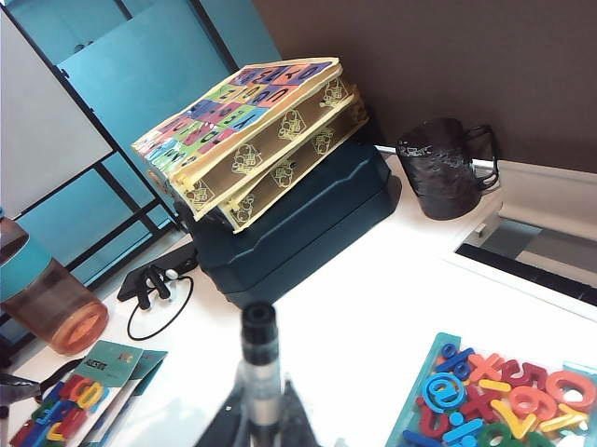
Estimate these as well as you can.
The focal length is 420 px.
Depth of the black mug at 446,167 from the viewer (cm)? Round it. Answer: 48
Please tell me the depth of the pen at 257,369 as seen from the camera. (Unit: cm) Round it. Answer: 8
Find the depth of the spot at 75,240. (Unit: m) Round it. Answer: 2.61
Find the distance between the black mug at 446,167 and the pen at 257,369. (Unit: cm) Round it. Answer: 44
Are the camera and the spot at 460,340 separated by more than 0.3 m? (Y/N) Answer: Y
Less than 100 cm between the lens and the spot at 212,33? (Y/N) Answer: N
